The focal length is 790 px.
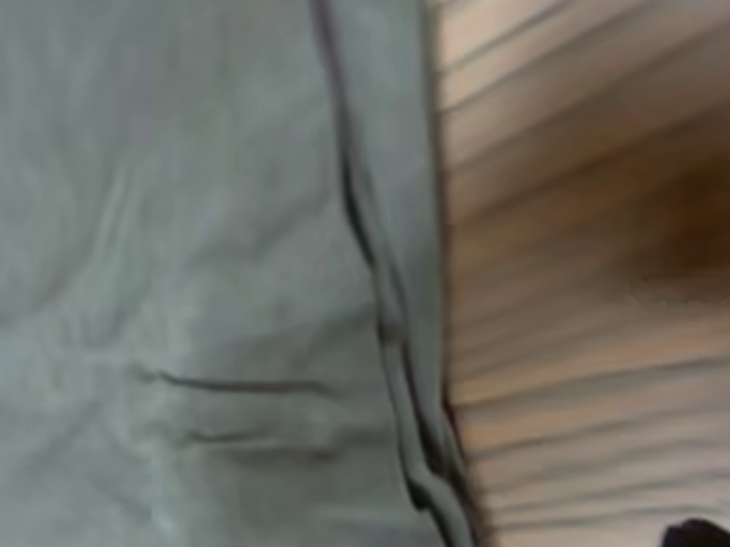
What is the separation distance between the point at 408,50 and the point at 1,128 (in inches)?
3.59

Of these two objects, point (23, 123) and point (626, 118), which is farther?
point (23, 123)

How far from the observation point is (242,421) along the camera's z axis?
0.539 feet

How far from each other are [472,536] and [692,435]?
0.045 metres

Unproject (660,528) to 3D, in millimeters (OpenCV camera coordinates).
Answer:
(51, 45, 143)

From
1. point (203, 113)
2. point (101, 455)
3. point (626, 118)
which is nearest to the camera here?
point (626, 118)

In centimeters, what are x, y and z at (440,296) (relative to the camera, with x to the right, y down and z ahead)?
(1.3, 0.4, 14.5)

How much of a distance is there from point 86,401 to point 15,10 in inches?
3.38

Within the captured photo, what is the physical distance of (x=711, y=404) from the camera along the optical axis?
0.444ft

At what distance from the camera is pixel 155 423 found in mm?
171

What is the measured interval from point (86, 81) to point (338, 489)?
0.097 m

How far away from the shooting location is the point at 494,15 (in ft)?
0.429

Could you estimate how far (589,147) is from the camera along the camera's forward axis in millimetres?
131

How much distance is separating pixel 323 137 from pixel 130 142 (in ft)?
0.136

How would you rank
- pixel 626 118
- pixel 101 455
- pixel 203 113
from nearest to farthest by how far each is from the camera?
pixel 626 118
pixel 203 113
pixel 101 455

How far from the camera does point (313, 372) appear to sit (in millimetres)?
156

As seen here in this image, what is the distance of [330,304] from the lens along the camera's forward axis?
0.498 ft

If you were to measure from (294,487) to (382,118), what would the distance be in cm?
7.8

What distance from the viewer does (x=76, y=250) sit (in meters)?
0.167

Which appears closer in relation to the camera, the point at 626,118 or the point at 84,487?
the point at 626,118

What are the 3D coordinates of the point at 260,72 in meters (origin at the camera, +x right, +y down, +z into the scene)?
(-0.020, -0.037, 0.145)

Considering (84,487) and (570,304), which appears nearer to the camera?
(570,304)

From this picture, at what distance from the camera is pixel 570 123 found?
131 mm
